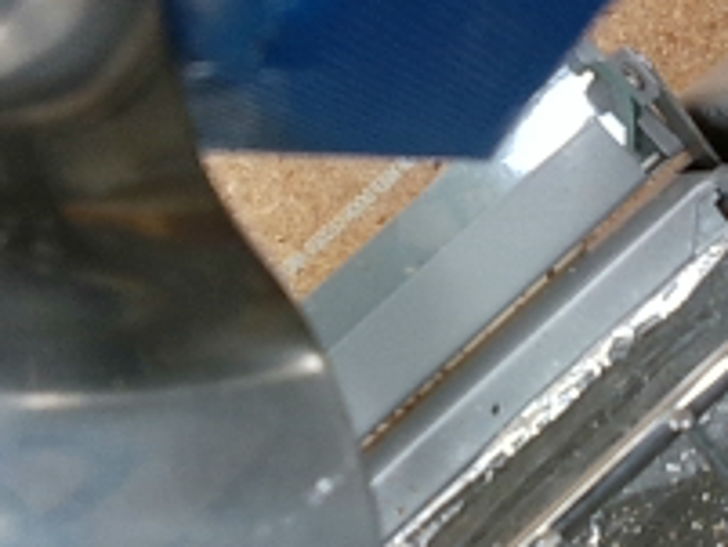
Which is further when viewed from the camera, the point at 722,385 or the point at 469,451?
the point at 469,451

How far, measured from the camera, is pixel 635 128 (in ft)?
0.569

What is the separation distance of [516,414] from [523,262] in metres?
0.025

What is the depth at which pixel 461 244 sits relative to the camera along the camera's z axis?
174 millimetres

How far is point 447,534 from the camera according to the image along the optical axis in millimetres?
160

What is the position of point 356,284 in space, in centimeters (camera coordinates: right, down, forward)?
(-0.1, 0.2, 17.5)

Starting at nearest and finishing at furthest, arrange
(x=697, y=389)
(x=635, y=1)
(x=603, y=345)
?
(x=697, y=389) < (x=603, y=345) < (x=635, y=1)

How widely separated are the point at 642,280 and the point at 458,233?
0.029 meters

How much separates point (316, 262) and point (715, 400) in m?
0.133

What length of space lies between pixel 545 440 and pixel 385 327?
0.100ft

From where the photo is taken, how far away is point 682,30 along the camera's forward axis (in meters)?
0.250

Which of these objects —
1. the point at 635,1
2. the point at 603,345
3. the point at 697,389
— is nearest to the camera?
the point at 697,389

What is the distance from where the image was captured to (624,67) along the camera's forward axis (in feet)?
0.559

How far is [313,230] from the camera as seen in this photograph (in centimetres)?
23.9

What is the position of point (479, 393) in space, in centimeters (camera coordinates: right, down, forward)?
(1.7, 1.8, 16.2)

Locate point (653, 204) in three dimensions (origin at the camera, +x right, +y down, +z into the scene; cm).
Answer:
(4.4, -1.0, 16.8)

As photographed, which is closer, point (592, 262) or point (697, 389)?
point (697, 389)

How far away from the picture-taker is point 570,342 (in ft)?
0.533

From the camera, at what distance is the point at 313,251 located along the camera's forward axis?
0.238 meters

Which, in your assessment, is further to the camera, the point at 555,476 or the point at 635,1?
the point at 635,1

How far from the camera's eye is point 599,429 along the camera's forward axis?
16.3cm
